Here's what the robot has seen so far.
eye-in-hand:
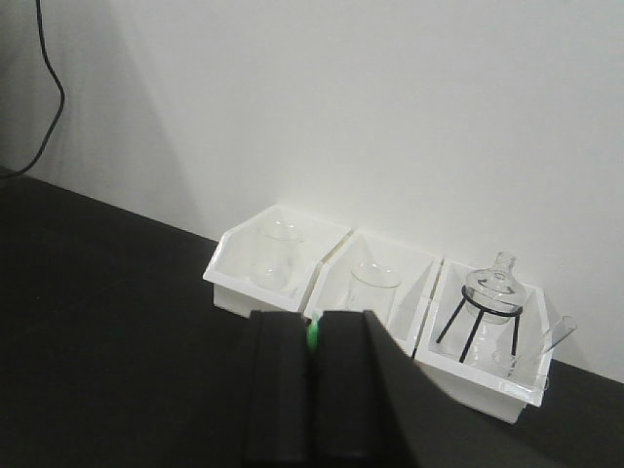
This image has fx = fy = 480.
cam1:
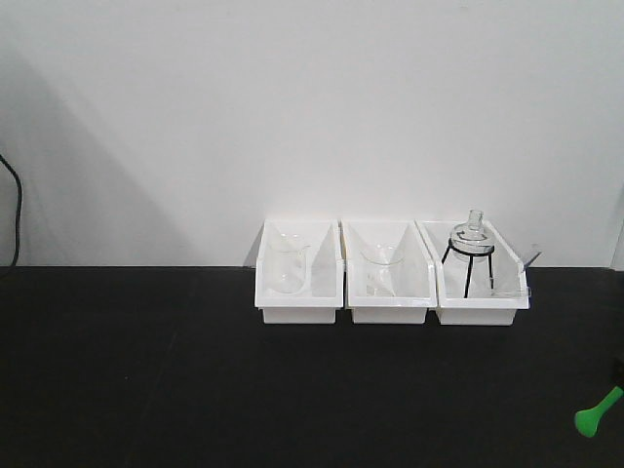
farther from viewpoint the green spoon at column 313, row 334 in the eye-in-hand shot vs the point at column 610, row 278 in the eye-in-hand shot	the point at column 610, row 278 in the eye-in-hand shot
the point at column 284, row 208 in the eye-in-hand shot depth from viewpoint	34.8 inches
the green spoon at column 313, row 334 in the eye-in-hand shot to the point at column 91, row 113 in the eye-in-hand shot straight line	39.7 inches
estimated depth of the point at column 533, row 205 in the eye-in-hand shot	29.1 inches
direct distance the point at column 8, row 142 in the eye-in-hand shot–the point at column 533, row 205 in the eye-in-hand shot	42.3 inches
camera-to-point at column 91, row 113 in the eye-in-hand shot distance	38.7 inches
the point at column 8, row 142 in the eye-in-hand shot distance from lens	42.4 inches
